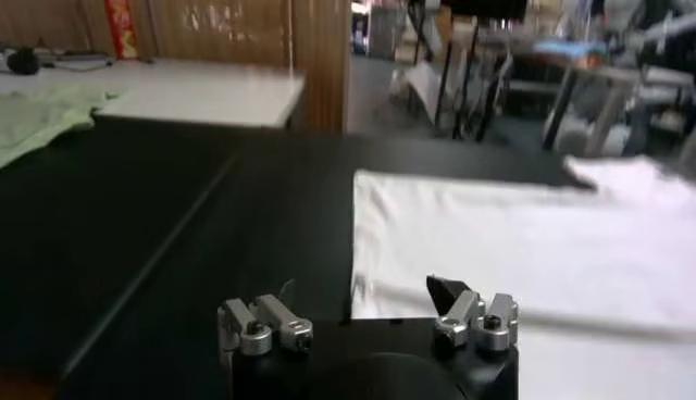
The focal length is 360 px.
the spot at pixel 269,120 depth estimate - 28.9 inches
the spot at pixel 101,105 depth estimate - 27.8 inches
the spot at pixel 521,214 range from camera - 18.2 inches
